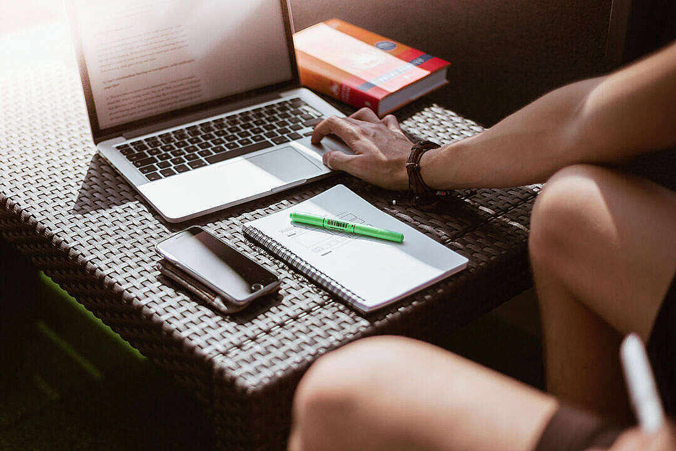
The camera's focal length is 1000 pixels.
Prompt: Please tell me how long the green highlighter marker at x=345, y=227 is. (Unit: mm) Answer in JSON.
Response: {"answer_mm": 127}

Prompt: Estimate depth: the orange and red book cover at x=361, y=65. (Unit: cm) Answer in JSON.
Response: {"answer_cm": 142}

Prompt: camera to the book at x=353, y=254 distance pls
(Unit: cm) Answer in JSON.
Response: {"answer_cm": 106}

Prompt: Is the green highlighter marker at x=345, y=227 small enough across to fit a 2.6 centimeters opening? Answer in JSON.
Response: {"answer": true}

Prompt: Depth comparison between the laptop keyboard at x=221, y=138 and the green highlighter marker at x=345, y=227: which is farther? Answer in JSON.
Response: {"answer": "laptop keyboard"}

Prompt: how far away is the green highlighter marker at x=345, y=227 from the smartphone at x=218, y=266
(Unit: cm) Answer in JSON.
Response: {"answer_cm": 15}

